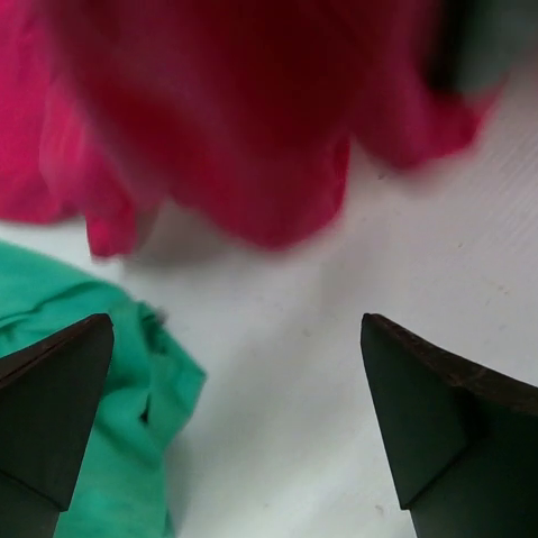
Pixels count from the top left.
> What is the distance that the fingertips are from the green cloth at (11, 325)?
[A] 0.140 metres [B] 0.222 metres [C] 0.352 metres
B
